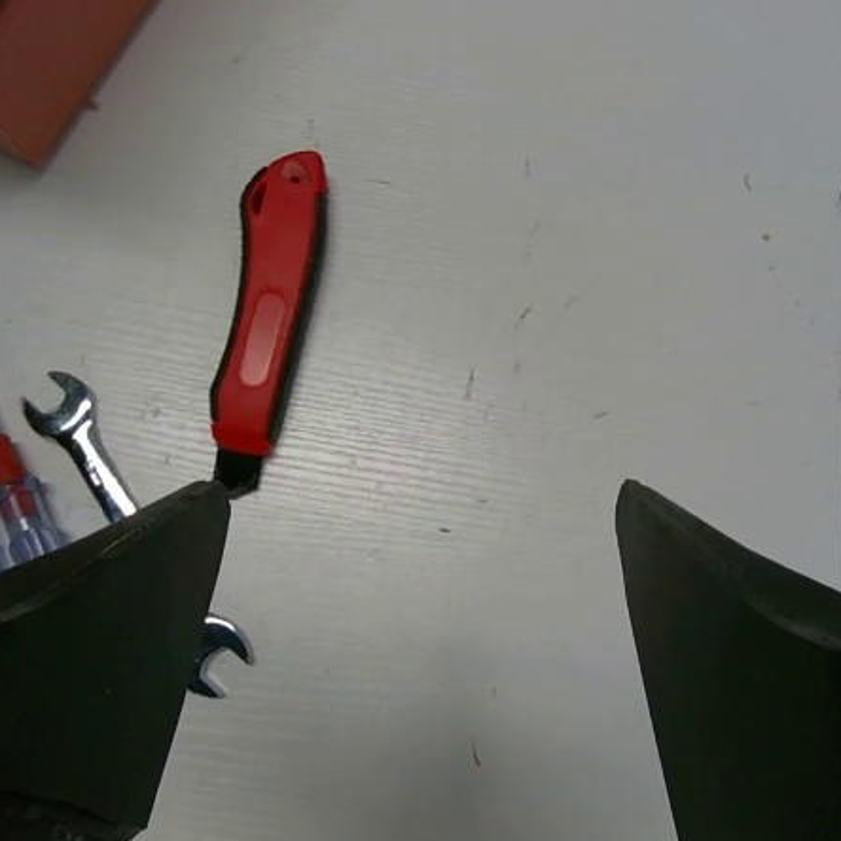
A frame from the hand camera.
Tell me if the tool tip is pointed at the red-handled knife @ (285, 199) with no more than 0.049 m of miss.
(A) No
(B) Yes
(A) No
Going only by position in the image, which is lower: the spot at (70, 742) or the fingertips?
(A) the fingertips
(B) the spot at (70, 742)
(B) the spot at (70, 742)
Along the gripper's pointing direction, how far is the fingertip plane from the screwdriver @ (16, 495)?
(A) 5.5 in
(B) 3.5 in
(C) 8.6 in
(B) 3.5 in
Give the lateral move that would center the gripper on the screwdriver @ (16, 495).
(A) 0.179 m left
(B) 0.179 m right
(A) 0.179 m left
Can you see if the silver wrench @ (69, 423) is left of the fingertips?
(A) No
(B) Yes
(B) Yes
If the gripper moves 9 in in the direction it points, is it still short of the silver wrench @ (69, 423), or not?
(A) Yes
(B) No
(B) No
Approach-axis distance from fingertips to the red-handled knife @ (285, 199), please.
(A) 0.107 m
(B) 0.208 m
(B) 0.208 m
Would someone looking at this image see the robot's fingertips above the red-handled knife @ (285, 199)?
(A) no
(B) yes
(A) no
